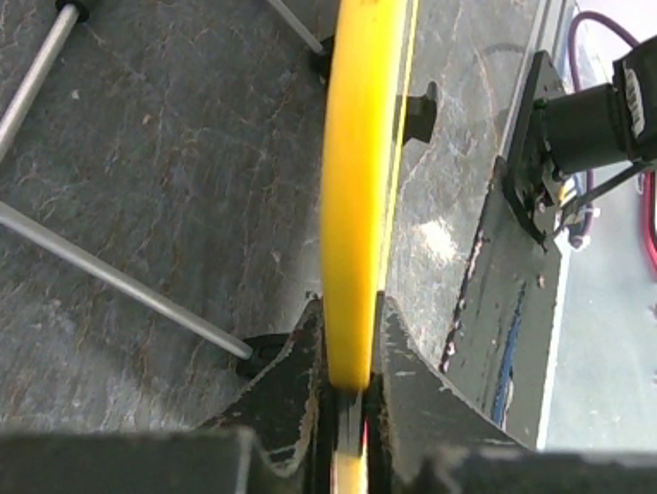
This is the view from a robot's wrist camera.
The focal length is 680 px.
Query: Of the surface at (611, 45) and the surface at (392, 283), which one is farther from the camera? Tell me briefly.
Result: The surface at (611, 45) is the farther one.
Query: Of the surface at (18, 129) and the surface at (413, 169), which one is farther from the camera? Tell me briefly.
Result: The surface at (413, 169) is the farther one.
Query: Of the surface at (110, 293) and the surface at (453, 312), which one is farther from the camera? Tell me briefly.
Result: The surface at (453, 312) is the farther one.
Query: Determine whether the surface at (169, 417) is positioned at a distance of less than 10 cm from the camera.
Result: No.
Query: How far is the surface at (453, 312) located from the surface at (110, 293) (centimetres)? Tell me briefly.
Result: About 22.1 cm apart.
